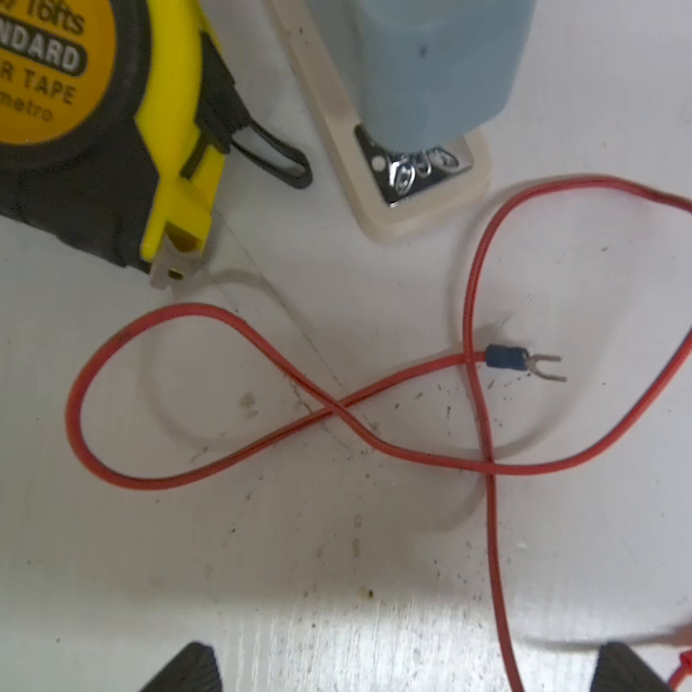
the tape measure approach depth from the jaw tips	5 cm.
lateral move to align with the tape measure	Left by 7 cm.
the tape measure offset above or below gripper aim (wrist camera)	Up by 10 cm.
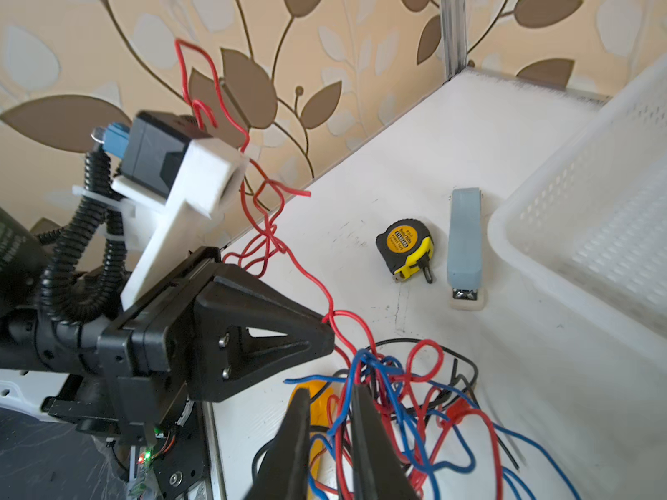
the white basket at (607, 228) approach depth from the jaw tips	22 cm.
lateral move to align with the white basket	Right by 31 cm.
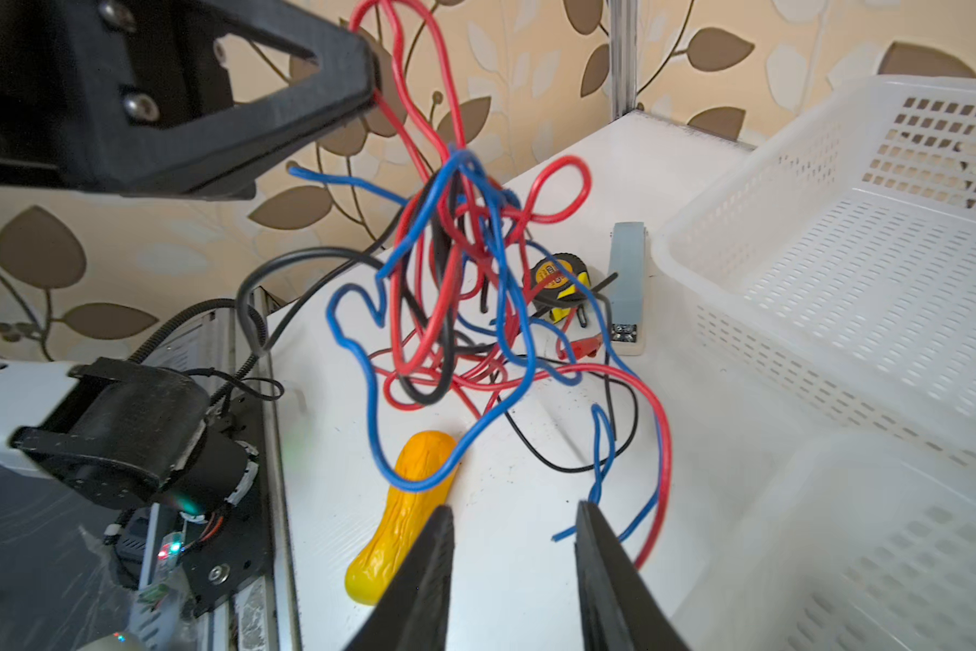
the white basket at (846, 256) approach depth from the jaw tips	29 cm.
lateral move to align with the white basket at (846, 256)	Right by 34 cm.
